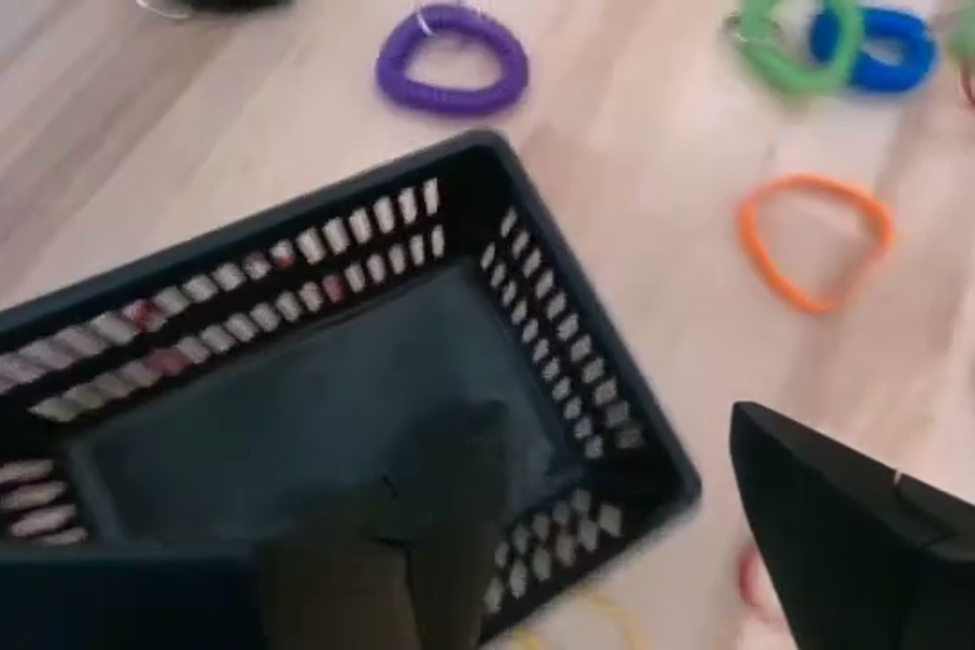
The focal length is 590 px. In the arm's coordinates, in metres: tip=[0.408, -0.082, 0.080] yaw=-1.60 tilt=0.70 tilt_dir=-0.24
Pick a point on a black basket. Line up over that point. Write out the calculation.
Black basket: at (147, 358)
Where the gripper would land: (556, 476)
Error right in the picture ≈ -0.122 m
Error up in the picture ≈ 0.030 m
Picture right, in the arm's axes = (cos(yaw), sin(yaw)) = (cos(-1.60), sin(-1.60)) = (-0.029, -1.000)
Picture up, in the arm's axes = (-sin(yaw), cos(yaw)) = (1.000, -0.029)
Move = error right × picture right + error up × picture up = -0.122 × (-0.029, -1.000) + 0.030 × (1.000, -0.029) = (0.034, 0.121) m
Goal = tip + move = (0.408, -0.082) + (0.034, 0.121) = (0.442, 0.039) m
Distance to move = √(0.034² + 0.121²) = 0.126 m
Already lined up (within 0.02 m)? 0.126 ≥ 0.02, so no
